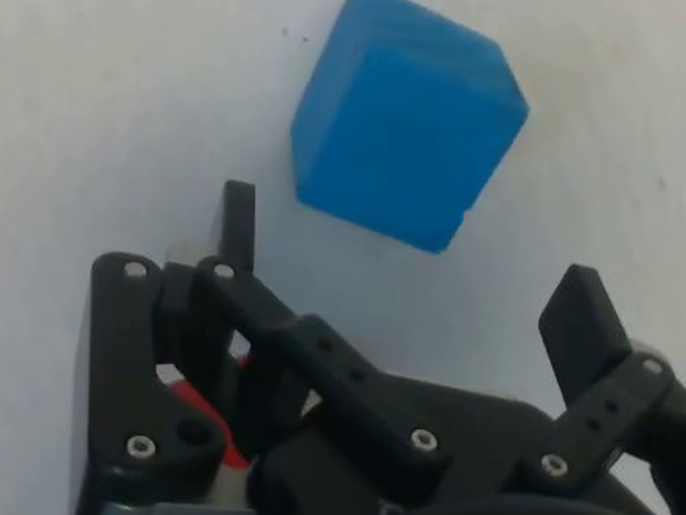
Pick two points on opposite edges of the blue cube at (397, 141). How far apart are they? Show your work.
True span ≈ 6.6 cm
Endpoints: (360, 224), (453, 22)
Span in the image = √((453 - 360)² + (224 - 22)²) = 222 px
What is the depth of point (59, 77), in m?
0.298
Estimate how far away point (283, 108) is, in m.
0.305
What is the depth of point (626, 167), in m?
0.321
